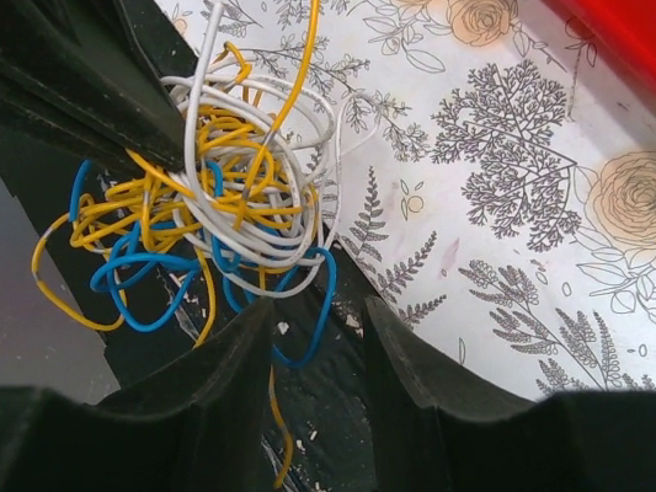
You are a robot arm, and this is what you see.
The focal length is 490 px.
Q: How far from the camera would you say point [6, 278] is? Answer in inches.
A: 11.8 in
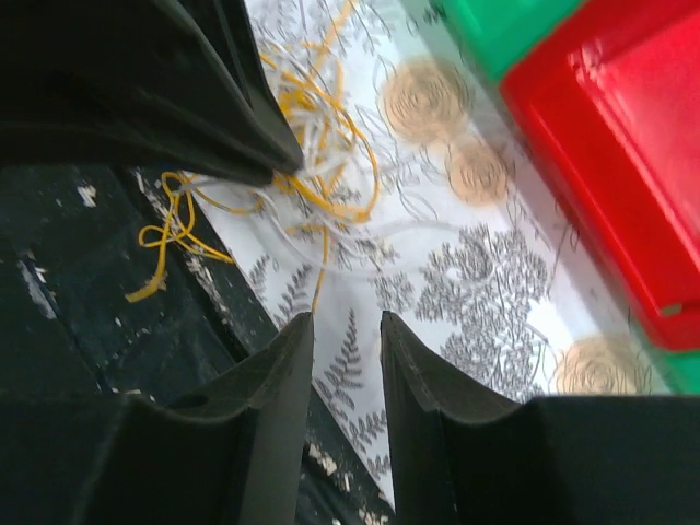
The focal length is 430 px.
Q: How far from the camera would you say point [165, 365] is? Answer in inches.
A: 8.1 in
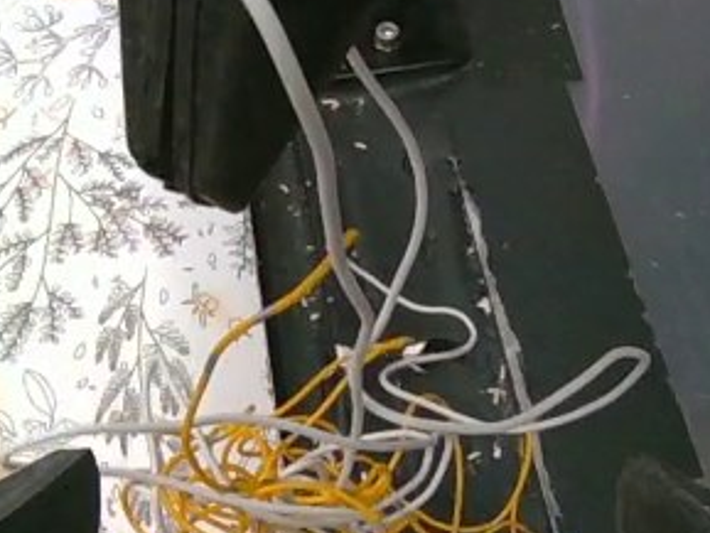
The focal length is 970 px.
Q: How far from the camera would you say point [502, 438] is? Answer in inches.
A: 13.3 in
